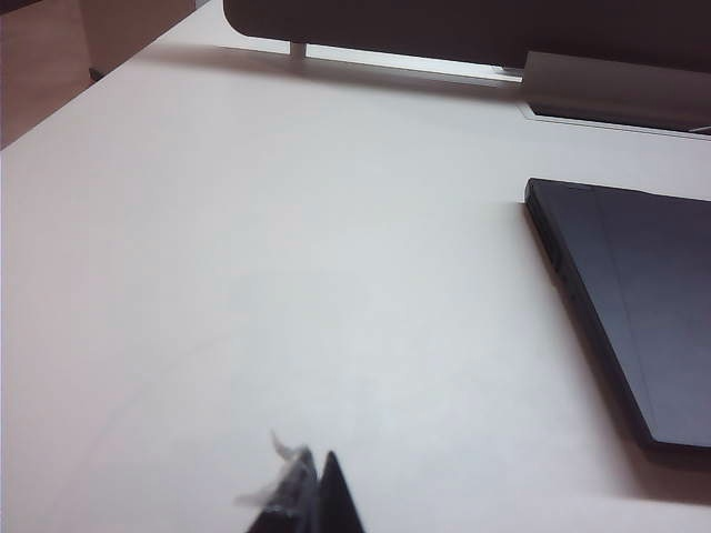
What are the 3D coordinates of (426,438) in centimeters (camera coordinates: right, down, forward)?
(3.0, 8.3, 24.5)

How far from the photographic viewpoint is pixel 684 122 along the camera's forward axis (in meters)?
0.679

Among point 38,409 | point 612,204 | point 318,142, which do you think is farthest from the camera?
point 318,142

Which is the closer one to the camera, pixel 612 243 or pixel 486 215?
pixel 612 243

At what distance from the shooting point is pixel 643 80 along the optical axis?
70.3 centimetres

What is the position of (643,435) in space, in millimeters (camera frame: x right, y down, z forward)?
(130, 78, 236)

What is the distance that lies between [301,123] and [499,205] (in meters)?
0.234

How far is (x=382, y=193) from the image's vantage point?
436mm

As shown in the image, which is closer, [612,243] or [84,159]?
[612,243]

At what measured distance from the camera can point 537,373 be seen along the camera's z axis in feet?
0.941

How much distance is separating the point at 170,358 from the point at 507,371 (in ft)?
0.607

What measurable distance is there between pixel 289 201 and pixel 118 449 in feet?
0.766

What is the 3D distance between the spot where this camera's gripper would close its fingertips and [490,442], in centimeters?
17.5

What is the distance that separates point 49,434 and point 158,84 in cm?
47.0

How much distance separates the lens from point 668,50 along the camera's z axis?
2.298ft

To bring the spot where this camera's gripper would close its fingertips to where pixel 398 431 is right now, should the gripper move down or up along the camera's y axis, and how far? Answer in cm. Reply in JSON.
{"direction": "down", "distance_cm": 4.2}

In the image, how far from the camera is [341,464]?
0.230m

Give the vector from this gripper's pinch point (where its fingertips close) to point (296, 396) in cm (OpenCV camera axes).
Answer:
(-2.6, 2.8, 16.2)

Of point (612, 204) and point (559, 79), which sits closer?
point (612, 204)

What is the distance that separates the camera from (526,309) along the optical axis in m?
0.332

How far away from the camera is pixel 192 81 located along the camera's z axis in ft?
1.997

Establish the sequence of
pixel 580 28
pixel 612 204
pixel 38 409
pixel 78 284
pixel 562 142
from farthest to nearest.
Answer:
1. pixel 580 28
2. pixel 562 142
3. pixel 612 204
4. pixel 78 284
5. pixel 38 409

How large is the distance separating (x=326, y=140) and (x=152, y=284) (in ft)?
0.855

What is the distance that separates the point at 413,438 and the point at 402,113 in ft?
1.440

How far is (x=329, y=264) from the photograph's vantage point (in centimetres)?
34.8

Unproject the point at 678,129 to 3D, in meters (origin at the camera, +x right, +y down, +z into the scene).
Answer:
(0.404, -0.179, 0.654)

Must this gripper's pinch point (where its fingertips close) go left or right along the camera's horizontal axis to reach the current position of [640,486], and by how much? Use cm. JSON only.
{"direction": "right", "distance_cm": 13.8}
